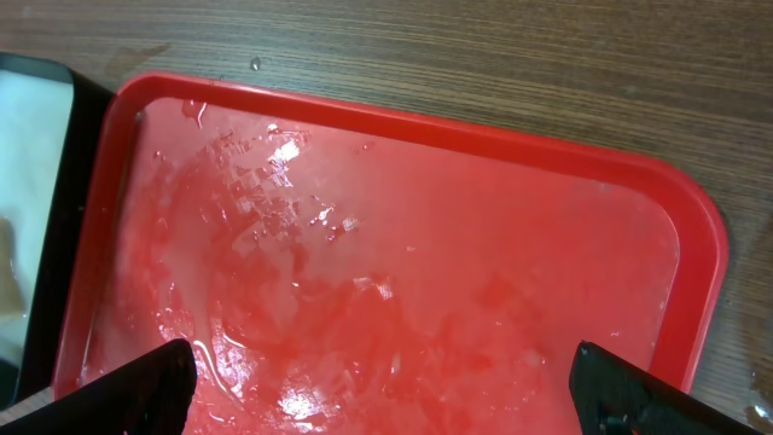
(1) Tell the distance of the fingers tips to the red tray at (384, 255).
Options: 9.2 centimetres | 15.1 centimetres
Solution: 15.1 centimetres
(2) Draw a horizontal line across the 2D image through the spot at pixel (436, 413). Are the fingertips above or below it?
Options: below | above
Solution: above
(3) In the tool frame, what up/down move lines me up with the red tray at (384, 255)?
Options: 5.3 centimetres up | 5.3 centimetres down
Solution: 5.3 centimetres down
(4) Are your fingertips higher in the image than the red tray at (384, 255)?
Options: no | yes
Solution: no
